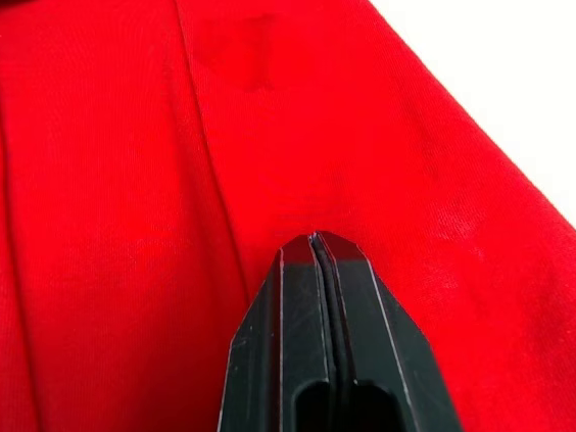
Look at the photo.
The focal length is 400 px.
Along the viewing direction, how far away is pixel (498, 266) (centimetres)? A rough figure will do.
9
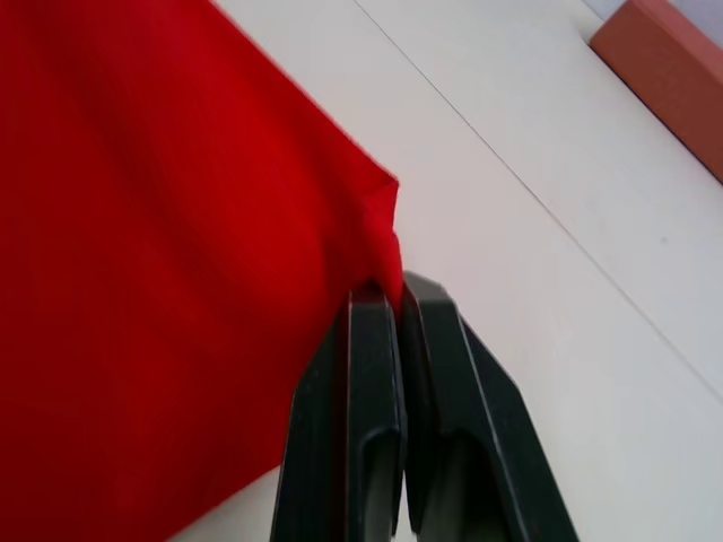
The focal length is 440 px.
Along the viewing direction, how far away is pixel (699, 154) (centimetres)? A rough figure will do.
40
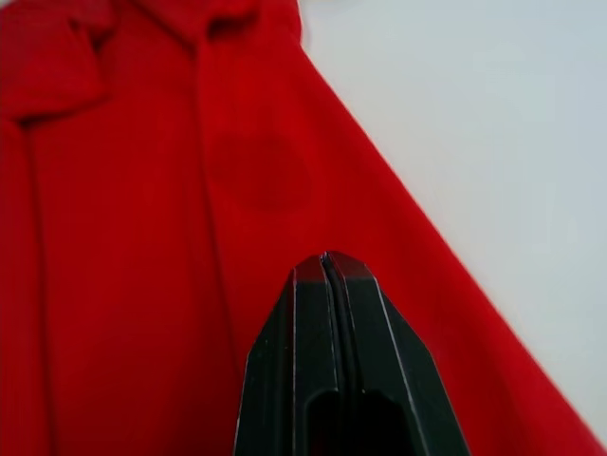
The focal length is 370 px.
Along the viewing direction, how far away is pixel (500, 369) (centimetres)? A rough figure will do.
9
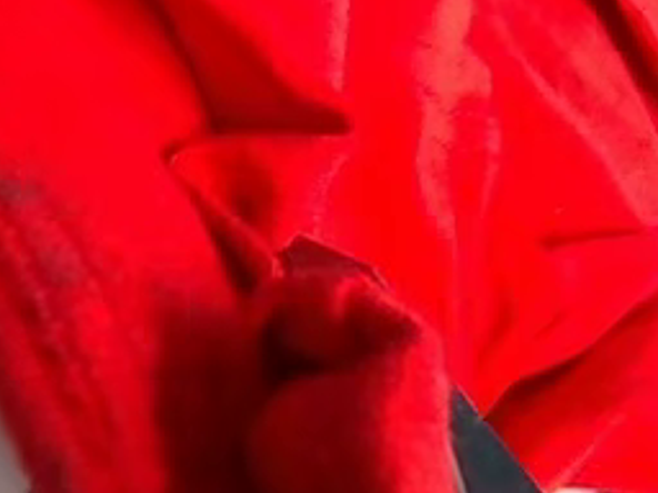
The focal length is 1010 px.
Along the viewing direction, how far away is pixel (70, 340) (centimetres)? A rough figure will do.
6
